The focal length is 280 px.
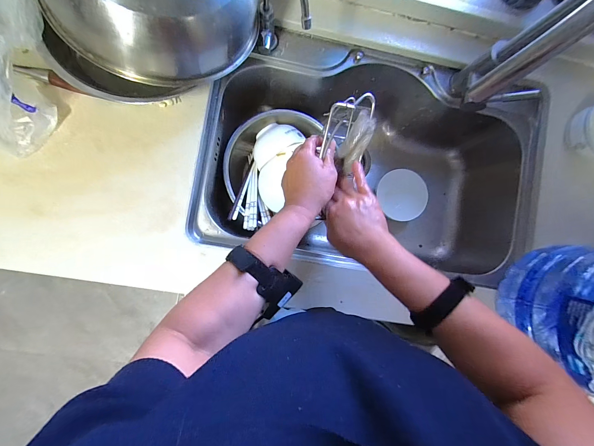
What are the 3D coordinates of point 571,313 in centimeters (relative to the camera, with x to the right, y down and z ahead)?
(39.1, 12.9, 39.9)

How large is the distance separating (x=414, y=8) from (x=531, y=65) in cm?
37.3

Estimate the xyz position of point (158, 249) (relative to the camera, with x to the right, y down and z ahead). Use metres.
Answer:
(-0.242, 0.046, 0.487)

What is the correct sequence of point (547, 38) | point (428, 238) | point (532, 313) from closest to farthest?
1. point (547, 38)
2. point (532, 313)
3. point (428, 238)

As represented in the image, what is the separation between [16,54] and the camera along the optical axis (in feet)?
1.498

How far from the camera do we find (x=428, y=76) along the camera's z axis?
58.2 centimetres

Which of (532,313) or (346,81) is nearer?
(532,313)

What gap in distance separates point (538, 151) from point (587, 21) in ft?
1.421

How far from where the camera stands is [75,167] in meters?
0.486

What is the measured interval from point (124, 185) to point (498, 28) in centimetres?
76.3

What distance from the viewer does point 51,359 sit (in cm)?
118.3

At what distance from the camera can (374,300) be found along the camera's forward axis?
50.5 cm

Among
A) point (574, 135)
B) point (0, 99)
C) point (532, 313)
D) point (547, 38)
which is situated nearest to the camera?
point (547, 38)

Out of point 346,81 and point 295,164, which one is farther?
point 346,81

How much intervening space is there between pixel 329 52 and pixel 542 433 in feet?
2.065

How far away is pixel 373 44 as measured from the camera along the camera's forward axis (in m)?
0.547

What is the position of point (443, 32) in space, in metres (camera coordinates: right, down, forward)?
(0.299, -0.387, 0.568)

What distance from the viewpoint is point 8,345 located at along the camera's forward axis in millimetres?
1237

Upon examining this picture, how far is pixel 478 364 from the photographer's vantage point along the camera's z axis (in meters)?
0.290

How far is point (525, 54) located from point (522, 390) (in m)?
0.318

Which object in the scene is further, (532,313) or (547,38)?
(532,313)

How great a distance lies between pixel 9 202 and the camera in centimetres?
46.7

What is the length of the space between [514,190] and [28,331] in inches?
72.48
